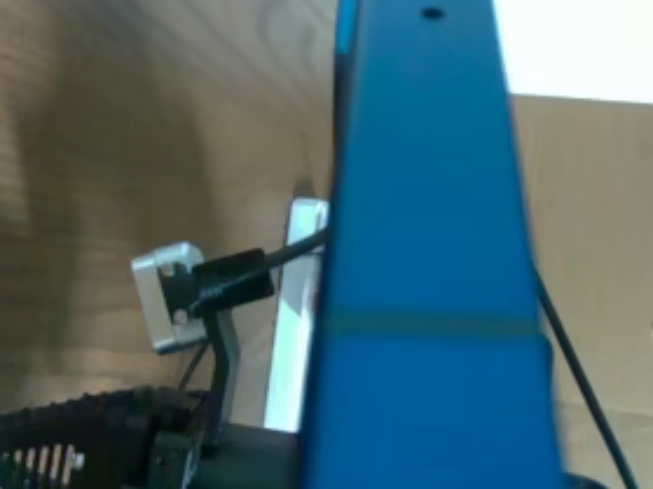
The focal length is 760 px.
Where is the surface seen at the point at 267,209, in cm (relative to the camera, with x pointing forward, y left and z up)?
(61.5, 4.5, 2.8)

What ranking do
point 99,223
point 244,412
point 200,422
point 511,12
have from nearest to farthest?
point 200,422 → point 99,223 → point 244,412 → point 511,12

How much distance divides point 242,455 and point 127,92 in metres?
0.212

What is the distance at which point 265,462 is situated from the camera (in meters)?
0.293

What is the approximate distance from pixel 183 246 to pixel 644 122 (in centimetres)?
82.3

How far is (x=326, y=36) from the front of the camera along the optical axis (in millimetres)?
699

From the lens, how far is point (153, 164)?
446 mm

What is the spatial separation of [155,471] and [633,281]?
81.9 cm

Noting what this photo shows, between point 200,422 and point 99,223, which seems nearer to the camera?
point 200,422

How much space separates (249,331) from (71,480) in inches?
12.45

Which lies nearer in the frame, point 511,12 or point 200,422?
point 200,422

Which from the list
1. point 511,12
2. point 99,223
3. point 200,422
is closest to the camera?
point 200,422

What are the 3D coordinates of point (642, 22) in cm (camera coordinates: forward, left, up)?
(71.3, -30.8, 21.7)

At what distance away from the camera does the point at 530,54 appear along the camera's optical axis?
0.854m

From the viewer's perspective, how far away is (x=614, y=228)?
96.2 cm

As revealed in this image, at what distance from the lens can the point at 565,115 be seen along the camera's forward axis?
0.998 metres

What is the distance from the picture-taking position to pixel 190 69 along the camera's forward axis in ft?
1.554

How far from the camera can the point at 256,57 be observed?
56.0 centimetres

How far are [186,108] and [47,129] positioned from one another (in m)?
0.128

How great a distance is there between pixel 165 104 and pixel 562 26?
1.558 ft

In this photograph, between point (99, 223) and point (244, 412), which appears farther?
point (244, 412)

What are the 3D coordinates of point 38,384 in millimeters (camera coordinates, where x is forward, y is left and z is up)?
(373, 135, -67)

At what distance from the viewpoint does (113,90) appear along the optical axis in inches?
15.78
